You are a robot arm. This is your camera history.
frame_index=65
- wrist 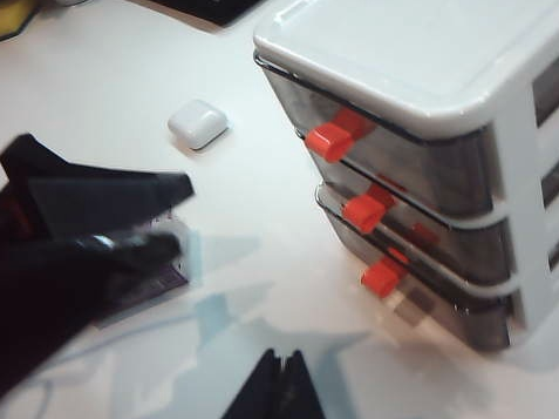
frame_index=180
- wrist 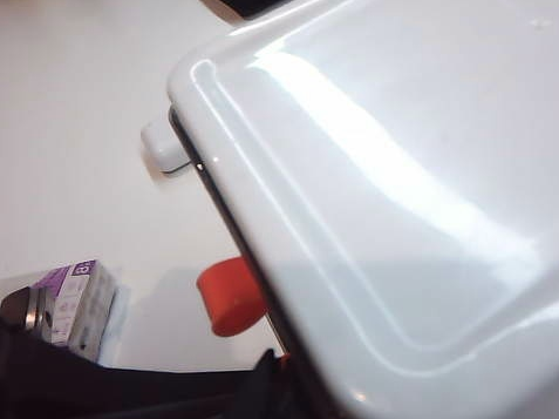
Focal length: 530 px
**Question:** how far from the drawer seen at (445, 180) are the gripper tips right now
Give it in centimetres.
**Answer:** 4.6

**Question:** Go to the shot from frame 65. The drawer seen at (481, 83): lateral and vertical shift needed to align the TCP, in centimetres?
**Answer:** 5.6 right / 1.2 up

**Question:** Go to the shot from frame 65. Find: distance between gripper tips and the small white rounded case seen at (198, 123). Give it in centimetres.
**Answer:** 40.0

